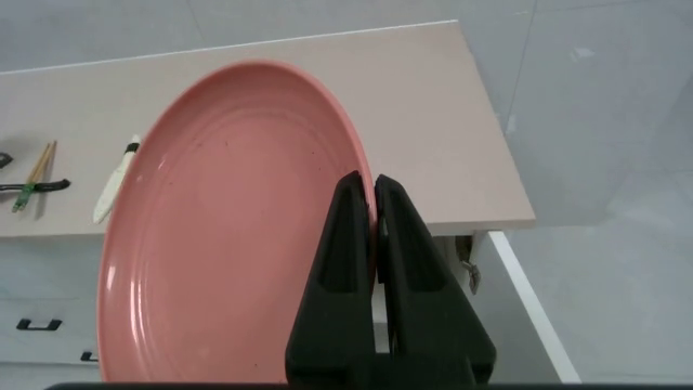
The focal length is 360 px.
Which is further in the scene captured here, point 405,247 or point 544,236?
point 544,236

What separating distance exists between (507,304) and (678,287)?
1041mm

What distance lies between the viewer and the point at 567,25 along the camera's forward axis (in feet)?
2.609

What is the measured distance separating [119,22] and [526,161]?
1169 mm

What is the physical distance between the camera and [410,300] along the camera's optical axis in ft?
0.248

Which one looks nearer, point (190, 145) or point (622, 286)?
point (190, 145)

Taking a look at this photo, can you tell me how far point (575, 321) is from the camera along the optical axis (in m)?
1.034

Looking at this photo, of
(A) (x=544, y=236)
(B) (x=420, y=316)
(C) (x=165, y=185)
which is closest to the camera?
(B) (x=420, y=316)

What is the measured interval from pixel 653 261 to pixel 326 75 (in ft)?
3.827

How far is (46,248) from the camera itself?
55.0cm

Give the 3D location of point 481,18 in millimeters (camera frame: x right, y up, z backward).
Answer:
(313, 403, -795)

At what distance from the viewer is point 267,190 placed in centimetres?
15.8

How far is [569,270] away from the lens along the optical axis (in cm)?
112.1

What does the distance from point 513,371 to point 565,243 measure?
3.059 feet

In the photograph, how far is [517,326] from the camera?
38.4cm

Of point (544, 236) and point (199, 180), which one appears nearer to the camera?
point (199, 180)

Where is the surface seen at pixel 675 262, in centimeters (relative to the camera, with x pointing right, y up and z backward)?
(102.7, -20.4, -108.2)

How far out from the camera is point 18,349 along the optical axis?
0.996 m

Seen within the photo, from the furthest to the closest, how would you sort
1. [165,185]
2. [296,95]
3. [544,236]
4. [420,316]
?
[544,236], [165,185], [296,95], [420,316]

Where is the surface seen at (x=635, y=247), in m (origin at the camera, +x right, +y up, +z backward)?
(0.942, -0.164, -1.128)

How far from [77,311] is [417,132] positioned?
79.9cm

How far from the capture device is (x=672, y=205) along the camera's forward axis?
1.191 metres

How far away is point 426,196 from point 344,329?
396mm
